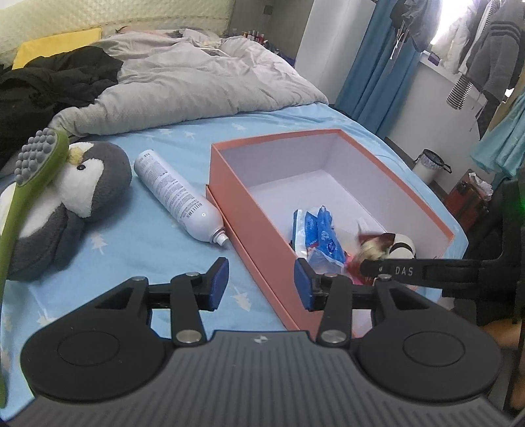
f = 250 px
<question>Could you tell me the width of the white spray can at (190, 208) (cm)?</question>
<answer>Looks like 5.5 centimetres.</answer>
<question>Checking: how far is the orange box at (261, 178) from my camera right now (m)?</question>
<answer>The orange box at (261, 178) sits about 0.488 metres away.</answer>
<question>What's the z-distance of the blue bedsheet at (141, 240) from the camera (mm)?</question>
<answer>I'd say 357 millimetres.</answer>
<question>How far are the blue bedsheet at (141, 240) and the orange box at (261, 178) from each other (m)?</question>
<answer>Just about 0.257 metres.</answer>
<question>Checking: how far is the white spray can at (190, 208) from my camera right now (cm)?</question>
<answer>I'd estimate 36.5 centimetres.</answer>
